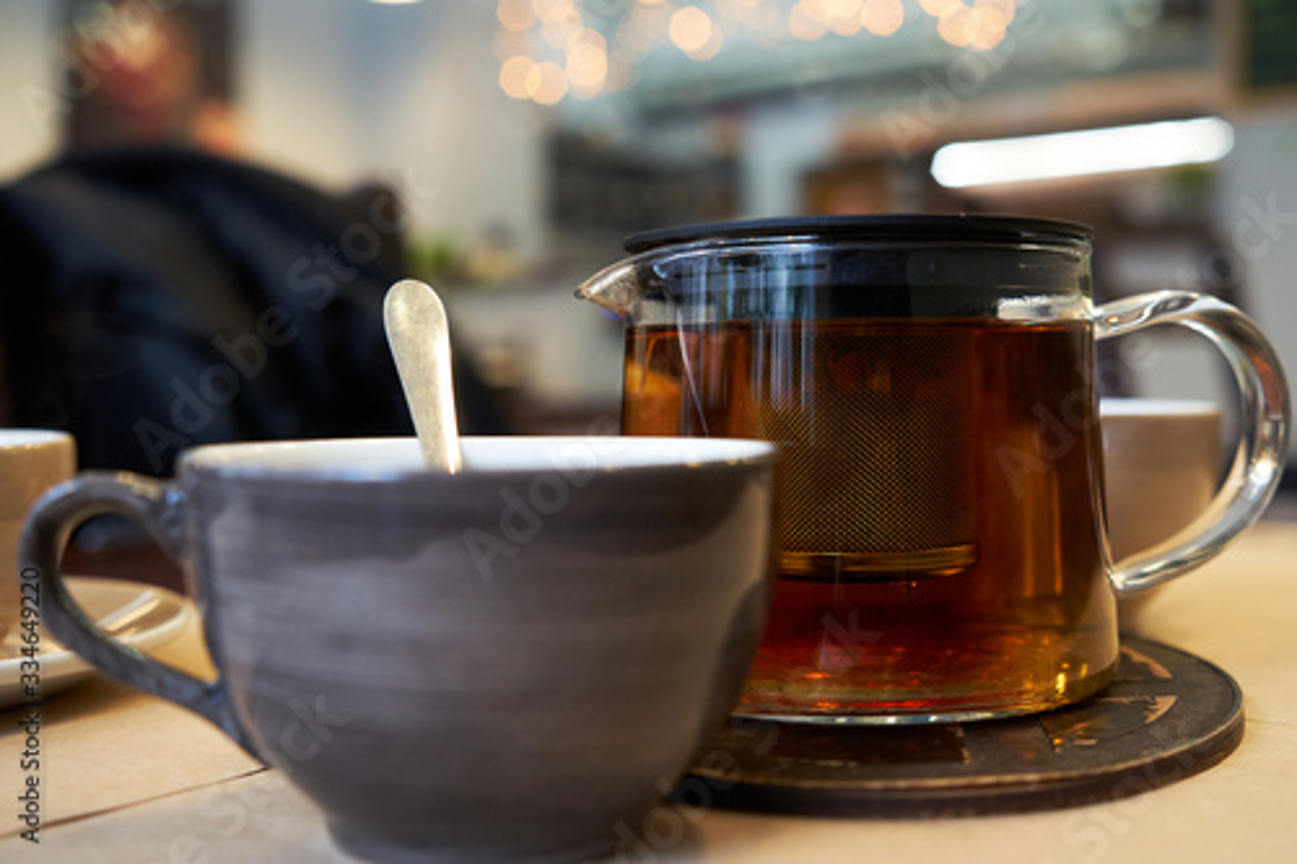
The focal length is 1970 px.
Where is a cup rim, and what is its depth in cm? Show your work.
Position in the image: (475, 457)
Edge pixels: (180, 463), (776, 447)
Size in the image = sqrt((776 - 180)^2 + (463 - 447)^2) = 596 px
Physical size: about 12.1 cm
Distance = focal length * physical size / size in the image = 1970 * 12.1 / 596 = 40.0 cm
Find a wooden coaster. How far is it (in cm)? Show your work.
Position in the image: (984, 758)
Edge pixels: (678, 795), (1238, 717)
Size in the image = sqrt((1238 - 678)^2 + (795 - 717)^2) = 565 px
Physical size: about 11.3 cm
Distance = focal length * physical size / size in the image = 1970 * 11.3 / 565 = 39.4 cm
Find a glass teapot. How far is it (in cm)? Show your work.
Position in the image: (924, 444)
Edge pixels: (629, 242), (1142, 590)
Size in the image = sqrt((1142 - 629)^2 + (590 - 242)^2) = 620 px
Physical size: about 13.3 cm
Distance = focal length * physical size / size in the image = 1970 * 13.3 / 620 = 42.3 cm
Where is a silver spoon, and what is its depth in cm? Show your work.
Position in the image: (424, 369)
Edge pixels: (405, 281), (450, 473)
Size in the image = sqrt((450 - 405)^2 + (473 - 281)^2) = 197 px
Physical size: about 4.2 cm
Distance = focal length * physical size / size in the image = 1970 * 4.2 / 197 = 42.0 cm
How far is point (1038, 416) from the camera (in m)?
0.432
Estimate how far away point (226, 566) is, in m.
0.348
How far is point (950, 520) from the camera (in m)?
0.421
